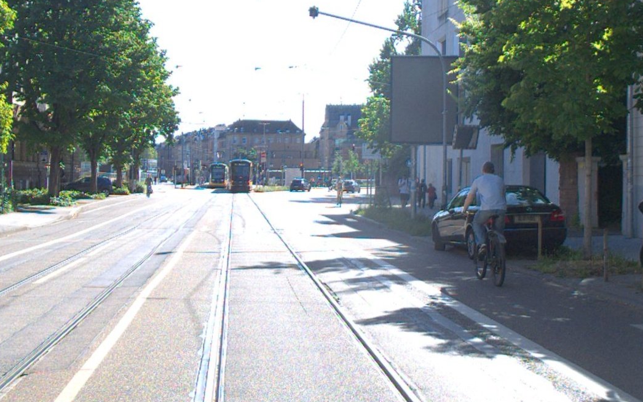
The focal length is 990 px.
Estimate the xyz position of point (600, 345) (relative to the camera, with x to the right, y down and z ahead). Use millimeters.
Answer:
(2595, 1284, 9430)

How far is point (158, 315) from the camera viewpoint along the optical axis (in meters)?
11.0

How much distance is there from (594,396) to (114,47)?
46326mm

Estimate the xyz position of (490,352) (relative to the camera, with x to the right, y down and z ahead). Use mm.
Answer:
(1464, 1252, 8724)

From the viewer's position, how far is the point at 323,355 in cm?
853

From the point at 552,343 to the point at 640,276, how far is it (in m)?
6.65

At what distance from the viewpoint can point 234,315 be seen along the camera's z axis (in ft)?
36.7

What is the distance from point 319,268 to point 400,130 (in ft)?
65.3

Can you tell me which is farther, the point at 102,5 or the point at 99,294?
the point at 102,5

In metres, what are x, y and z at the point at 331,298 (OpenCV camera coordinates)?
(0.13, 1.18, 12.75)

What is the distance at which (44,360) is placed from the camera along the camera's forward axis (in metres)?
8.27

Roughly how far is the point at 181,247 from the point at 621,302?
1090cm

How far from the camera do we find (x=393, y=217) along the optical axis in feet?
122

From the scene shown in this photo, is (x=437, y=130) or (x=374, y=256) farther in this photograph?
(x=437, y=130)

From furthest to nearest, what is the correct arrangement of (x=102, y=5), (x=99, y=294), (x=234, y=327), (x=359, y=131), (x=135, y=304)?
(x=102, y=5) > (x=359, y=131) > (x=99, y=294) > (x=135, y=304) > (x=234, y=327)

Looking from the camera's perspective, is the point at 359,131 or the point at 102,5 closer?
the point at 359,131

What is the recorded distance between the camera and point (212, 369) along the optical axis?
7942 mm

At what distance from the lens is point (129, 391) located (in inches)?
277

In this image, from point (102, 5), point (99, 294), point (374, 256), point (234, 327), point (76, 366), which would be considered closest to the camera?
point (76, 366)

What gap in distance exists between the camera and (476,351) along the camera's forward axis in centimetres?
882

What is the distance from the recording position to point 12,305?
11.8 metres

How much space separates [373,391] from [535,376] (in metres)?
1.37

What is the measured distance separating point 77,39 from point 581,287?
41.5 meters
